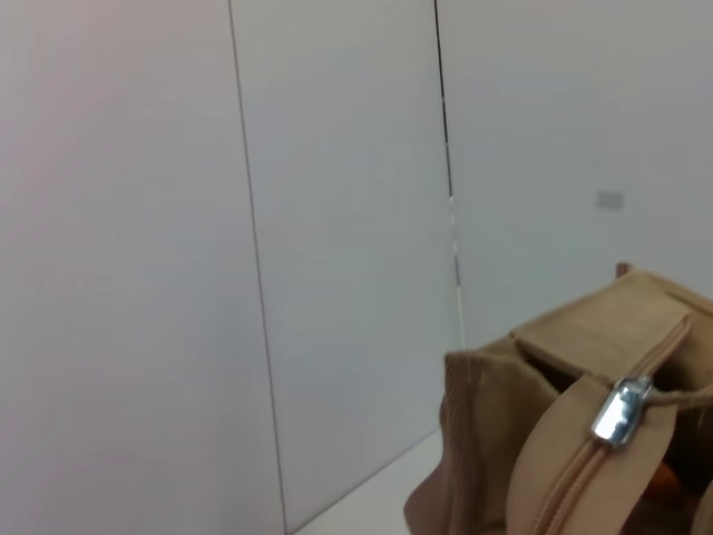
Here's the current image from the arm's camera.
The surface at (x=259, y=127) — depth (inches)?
24.0 inches

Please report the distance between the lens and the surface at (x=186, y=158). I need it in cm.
53.3 centimeters

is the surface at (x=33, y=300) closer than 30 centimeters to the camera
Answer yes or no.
no

